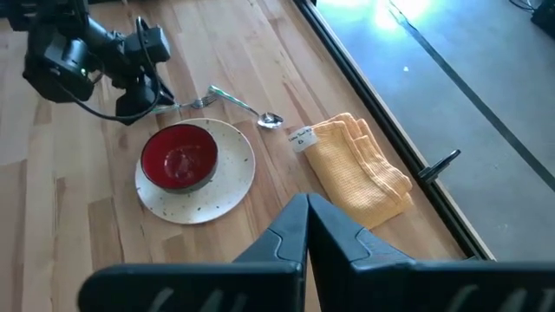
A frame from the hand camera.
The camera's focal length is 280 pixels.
Need the yellow cloth at <367, 186>'s length. No need to be exact. Use a full sentence.
Along its longest axis, the yellow cloth at <367, 186> measures 20 cm.
Find the real distance, not the image one, between the cream speckled plate at <192, 208> and the glossy red bowl at <179, 151>. No need to be exact. Use a full sentence.
Measured in 3D, the distance from the cream speckled plate at <192, 208> to the glossy red bowl at <179, 151> is 10 cm.
The glossy red bowl at <179, 151> and the spoon at <270, 120>: which is further from the camera? Use a full sentence.
Depth comparison of the glossy red bowl at <179, 151> and the spoon at <270, 120>: the farther is the spoon.
